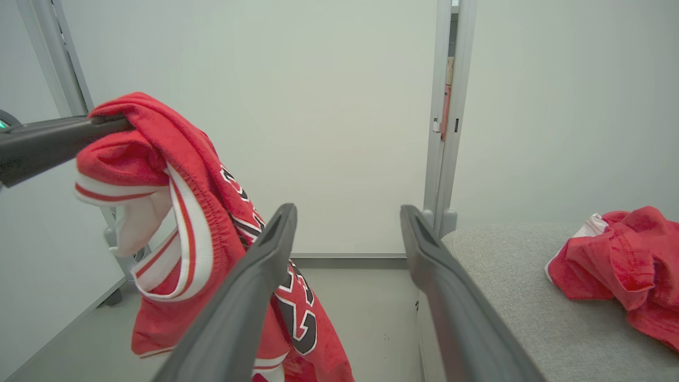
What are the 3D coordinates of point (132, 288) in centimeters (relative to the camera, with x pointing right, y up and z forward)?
(-68.6, -32.6, 83.8)

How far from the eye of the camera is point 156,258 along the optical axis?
185 millimetres

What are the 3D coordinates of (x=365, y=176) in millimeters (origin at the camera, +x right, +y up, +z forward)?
(75, 38, 750)

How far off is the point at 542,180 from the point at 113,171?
89.3 cm

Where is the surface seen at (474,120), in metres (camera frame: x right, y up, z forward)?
(0.349, 0.181, 0.667)

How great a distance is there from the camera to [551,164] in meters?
0.690

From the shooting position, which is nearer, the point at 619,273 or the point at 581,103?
the point at 619,273

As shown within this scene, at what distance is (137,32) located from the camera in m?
0.643

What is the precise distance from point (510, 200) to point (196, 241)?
32.29 inches

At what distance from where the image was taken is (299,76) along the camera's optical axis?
66.1cm

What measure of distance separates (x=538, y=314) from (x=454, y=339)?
319mm

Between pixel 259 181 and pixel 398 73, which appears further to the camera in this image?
pixel 259 181

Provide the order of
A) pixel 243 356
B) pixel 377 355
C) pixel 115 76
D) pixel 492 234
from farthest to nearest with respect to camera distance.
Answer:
pixel 115 76
pixel 377 355
pixel 492 234
pixel 243 356

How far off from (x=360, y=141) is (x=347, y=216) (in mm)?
235

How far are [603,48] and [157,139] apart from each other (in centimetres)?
89.6

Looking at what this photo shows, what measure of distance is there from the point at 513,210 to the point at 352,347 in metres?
0.587

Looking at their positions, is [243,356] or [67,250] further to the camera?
[67,250]

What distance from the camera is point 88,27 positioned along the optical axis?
0.644 meters

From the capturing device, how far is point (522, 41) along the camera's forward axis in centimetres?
59.0

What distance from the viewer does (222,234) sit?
0.167 meters

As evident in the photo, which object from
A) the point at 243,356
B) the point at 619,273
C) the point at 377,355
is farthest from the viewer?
the point at 377,355

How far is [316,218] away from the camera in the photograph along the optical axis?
812 millimetres

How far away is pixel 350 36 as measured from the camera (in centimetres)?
61.9
